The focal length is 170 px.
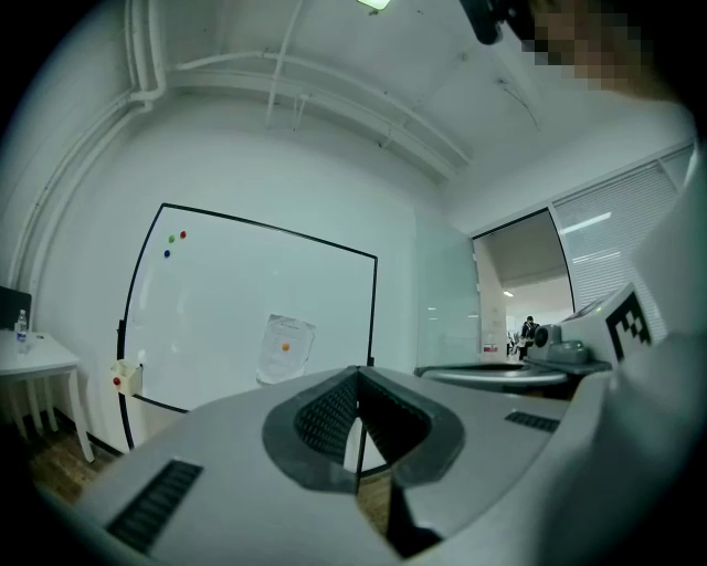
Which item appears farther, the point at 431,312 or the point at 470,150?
the point at 470,150

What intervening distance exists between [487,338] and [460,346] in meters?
0.578

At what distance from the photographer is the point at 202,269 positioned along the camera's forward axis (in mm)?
537

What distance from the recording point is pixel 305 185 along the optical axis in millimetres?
1161

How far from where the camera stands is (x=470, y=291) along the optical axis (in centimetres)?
141.4

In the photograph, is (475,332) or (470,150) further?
(470,150)

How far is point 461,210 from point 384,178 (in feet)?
3.360

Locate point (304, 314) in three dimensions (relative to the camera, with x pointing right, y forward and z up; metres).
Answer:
(-0.224, 0.711, -0.143)

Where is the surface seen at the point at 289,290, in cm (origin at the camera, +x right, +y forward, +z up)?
(-28.4, 70.0, -3.5)

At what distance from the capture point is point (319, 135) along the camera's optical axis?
133.5cm

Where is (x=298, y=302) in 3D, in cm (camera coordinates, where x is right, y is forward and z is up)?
(-24.7, 71.0, -8.9)

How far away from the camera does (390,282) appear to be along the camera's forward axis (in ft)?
4.357

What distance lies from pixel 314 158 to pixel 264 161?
16.98 inches

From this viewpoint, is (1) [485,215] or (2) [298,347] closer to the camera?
(2) [298,347]

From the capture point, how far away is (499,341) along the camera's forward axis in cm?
160.6

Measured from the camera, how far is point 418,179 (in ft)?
6.274

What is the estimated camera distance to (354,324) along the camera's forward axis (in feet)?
2.670

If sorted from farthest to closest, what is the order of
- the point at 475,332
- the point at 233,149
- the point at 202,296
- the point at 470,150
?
1. the point at 470,150
2. the point at 475,332
3. the point at 233,149
4. the point at 202,296

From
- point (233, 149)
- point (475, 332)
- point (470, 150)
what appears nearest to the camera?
point (233, 149)

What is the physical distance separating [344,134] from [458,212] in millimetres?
1639

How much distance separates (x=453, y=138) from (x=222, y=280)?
2688mm

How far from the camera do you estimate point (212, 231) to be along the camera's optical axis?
575mm

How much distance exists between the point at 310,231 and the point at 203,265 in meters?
0.708
